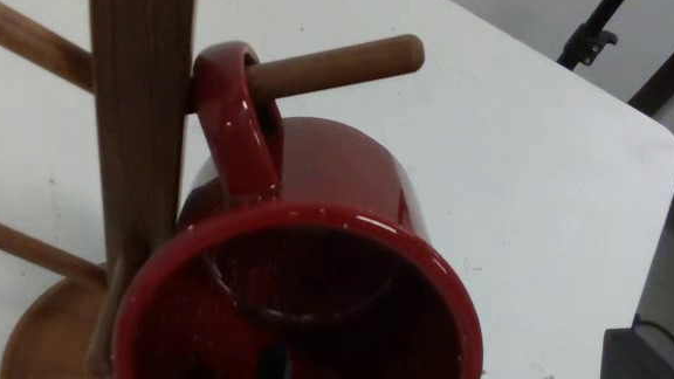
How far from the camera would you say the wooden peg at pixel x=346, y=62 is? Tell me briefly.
The estimated depth of the wooden peg at pixel x=346, y=62 from the camera is 17.1 cm.
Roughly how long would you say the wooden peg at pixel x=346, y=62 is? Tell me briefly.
In real life, the wooden peg at pixel x=346, y=62 is about 4.3 cm long.
